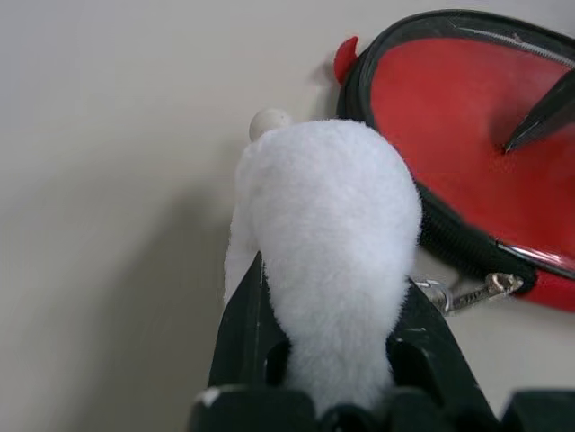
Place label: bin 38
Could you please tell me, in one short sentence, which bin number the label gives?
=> The label gives bin 38.
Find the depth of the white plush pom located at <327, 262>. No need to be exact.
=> It's about 0.06 m away.
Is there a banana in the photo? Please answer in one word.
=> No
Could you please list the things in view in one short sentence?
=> A white fluffy object, a red and black zippered pouch, and dark gripper jaws are in view on a pale surface.
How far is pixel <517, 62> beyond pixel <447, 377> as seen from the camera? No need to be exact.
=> My estimate is 0.16 m.
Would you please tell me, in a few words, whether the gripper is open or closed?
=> Partly open, around something white
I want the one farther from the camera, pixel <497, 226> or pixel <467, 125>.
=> Probably pixel <467, 125>.
